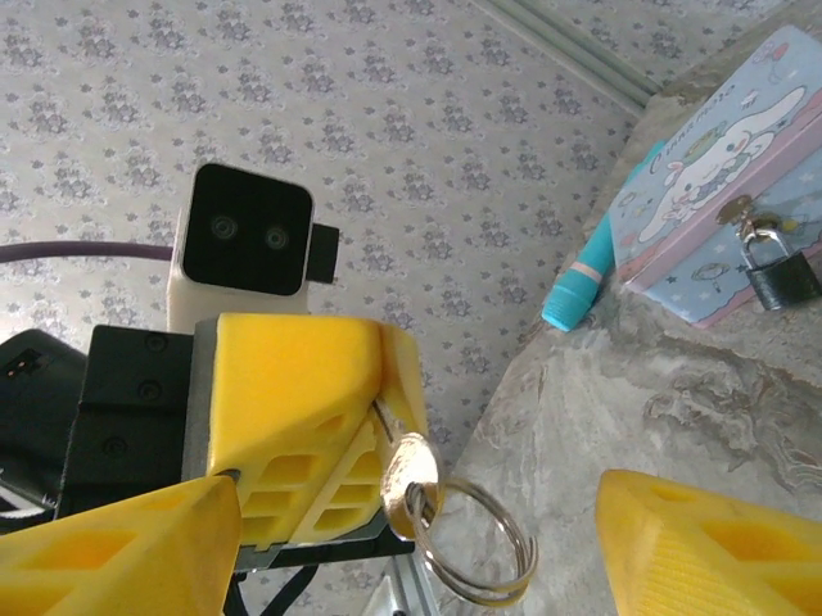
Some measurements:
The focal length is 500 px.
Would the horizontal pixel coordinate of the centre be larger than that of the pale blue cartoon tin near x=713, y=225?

no

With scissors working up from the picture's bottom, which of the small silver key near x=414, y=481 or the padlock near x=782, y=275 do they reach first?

the small silver key

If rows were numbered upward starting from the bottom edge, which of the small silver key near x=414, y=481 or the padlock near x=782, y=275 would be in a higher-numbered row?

the padlock

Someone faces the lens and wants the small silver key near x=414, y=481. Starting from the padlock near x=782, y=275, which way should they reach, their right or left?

right

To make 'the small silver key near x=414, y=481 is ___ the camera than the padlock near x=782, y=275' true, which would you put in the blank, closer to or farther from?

closer to

